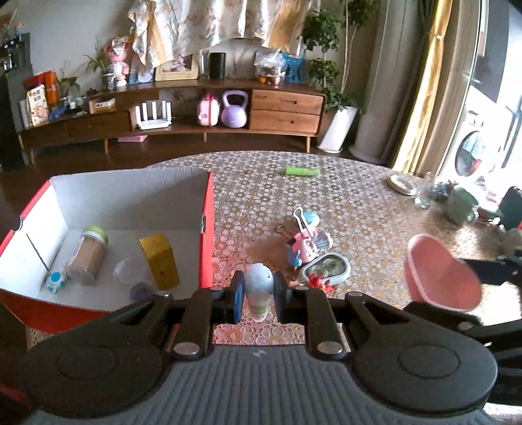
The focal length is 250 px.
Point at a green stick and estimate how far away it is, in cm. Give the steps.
Pixel: (302, 171)
Edges: (283, 170), (320, 172)
Size in pixels = √((320 − 283)² + (172 − 170)²) = 37 px
Actual size ≈ 8.6 cm
Depth = focal length × actual size ÷ size in pixels = 250 × 8.6 ÷ 37 = 58.1 cm
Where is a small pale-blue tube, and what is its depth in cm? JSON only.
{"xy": [259, 284], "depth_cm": 13.4}
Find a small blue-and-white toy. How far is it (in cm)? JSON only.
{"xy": [56, 281], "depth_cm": 24.4}
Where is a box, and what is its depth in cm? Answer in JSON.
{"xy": [130, 195], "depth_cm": 32.4}
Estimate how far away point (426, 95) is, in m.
1.236
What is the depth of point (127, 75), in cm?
143.2
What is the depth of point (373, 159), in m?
1.777
